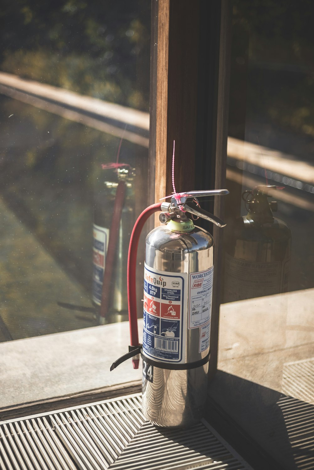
1. How big is the fire extinguisher seen at (174,310) along its longest side?
0.53 meters
2. Any idea how far the extinguisher label seen at (164,314) is from the extinguisher handle lever seen at (205,193)?
0.29 meters
3. The fire extinguisher seen at (174,310) — how wide is it in reality?
0.18 meters
4. How long is the extinguisher label seen at (164,314) in reality?
0.20 meters
